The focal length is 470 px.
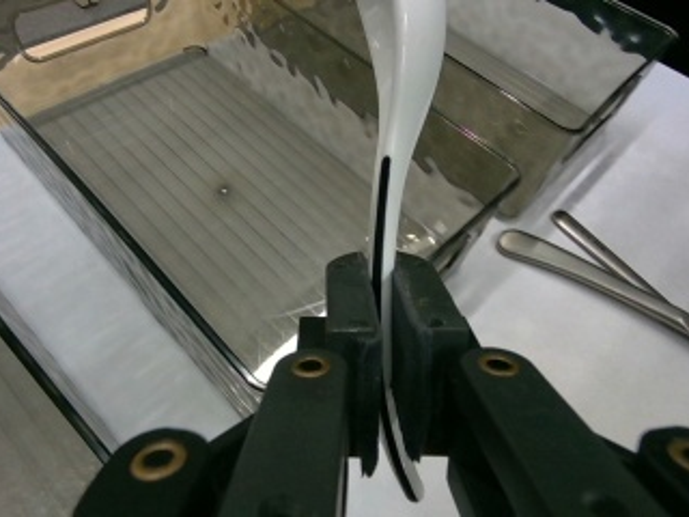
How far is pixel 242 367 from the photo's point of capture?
14.7 cm

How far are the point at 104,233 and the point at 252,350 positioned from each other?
0.281 ft

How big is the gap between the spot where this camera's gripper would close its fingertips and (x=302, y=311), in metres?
0.132

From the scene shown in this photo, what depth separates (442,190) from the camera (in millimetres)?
255

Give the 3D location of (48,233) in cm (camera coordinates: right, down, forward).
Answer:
(-15.9, -1.3, 24.8)

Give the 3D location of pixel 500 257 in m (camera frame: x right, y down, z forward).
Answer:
(0.094, -0.001, 0.282)

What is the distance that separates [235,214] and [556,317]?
7.56 inches

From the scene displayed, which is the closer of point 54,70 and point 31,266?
point 31,266

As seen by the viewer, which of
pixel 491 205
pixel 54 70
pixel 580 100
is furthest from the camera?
pixel 580 100

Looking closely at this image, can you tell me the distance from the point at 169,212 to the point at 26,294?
0.266ft

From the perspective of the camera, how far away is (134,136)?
0.291 m

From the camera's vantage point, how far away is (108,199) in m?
0.263

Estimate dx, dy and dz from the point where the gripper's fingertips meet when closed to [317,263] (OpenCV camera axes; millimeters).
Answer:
(-23, -5, 146)

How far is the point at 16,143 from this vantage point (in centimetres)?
24.8

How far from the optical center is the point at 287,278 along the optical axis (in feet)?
0.823

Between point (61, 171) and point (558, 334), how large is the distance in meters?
0.255

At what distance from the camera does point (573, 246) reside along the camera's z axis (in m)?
0.295

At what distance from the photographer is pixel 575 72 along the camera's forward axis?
359 mm

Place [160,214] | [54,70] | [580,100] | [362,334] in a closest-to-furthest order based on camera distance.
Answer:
[362,334] < [160,214] < [54,70] < [580,100]

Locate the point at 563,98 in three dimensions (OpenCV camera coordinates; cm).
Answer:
(17.6, -12.9, 37.6)

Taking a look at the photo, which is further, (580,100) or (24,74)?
(580,100)

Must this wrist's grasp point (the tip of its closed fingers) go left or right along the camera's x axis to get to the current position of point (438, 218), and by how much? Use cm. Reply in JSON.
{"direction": "right", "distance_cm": 4.6}

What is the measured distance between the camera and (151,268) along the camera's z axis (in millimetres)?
162

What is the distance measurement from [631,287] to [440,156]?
14.4cm

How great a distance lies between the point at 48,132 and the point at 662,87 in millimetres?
478

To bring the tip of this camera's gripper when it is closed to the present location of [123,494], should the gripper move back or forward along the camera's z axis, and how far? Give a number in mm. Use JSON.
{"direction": "back", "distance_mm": 64}

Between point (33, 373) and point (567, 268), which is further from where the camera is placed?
point (567, 268)
